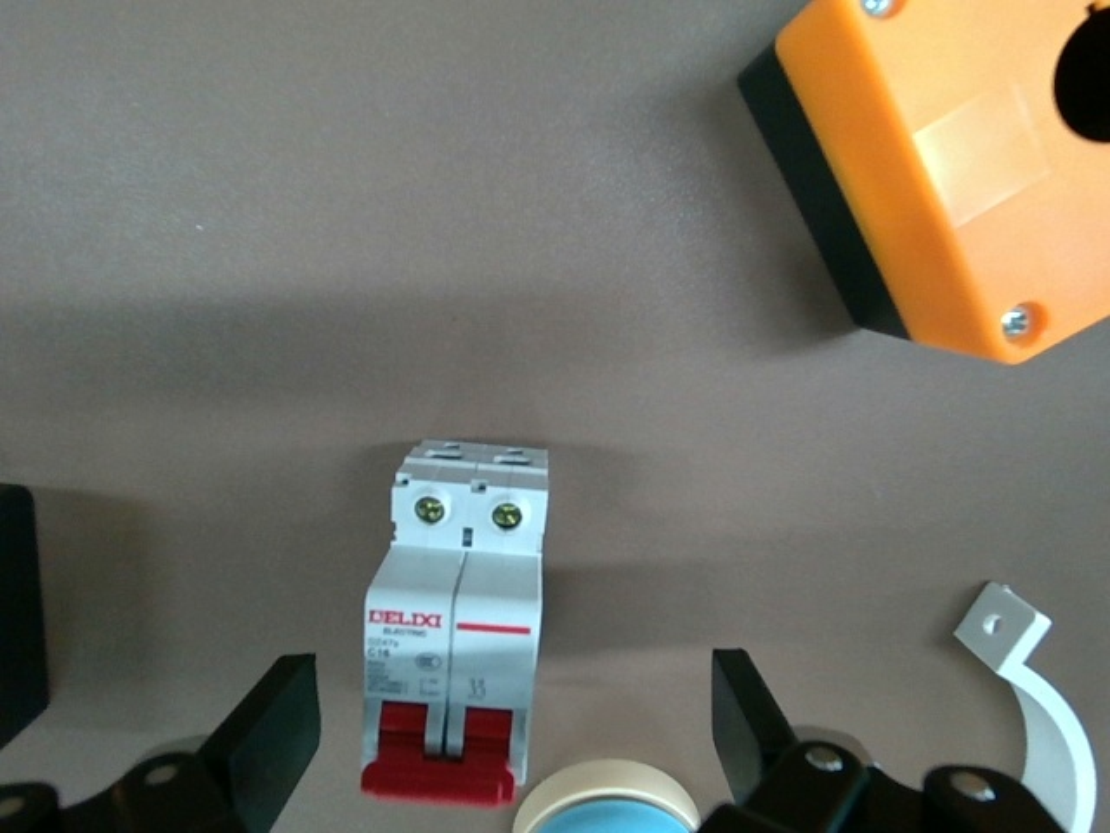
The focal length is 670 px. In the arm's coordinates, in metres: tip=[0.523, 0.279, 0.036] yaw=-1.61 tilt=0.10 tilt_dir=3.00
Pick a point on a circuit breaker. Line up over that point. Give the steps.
Circuit breaker: pixel (453, 608)
Where the gripper would land: (514, 663)
Offset right in the picture ≈ -0.010 m
Offset up in the picture ≈ 0.027 m
Picture right, in the arm's axes = (cos(yaw), sin(yaw)) = (cos(-1.61), sin(-1.61)) = (-0.039, -0.999)
Picture up, in the arm's axes = (-sin(yaw), cos(yaw)) = (0.999, -0.039)
Move = offset right · picture right + offset up · picture up = -0.010 · (-0.039, -0.999) + 0.027 · (0.999, -0.039) = (0.027, 0.009) m
Goal = tip + move = (0.523, 0.279) + (0.027, 0.009) = (0.550, 0.288) m
Distance to move = √(0.027² + 0.009²) = 0.028 m
Lined up to begin with (within 0.02 m)? 0.028 ≥ 0.02, so no
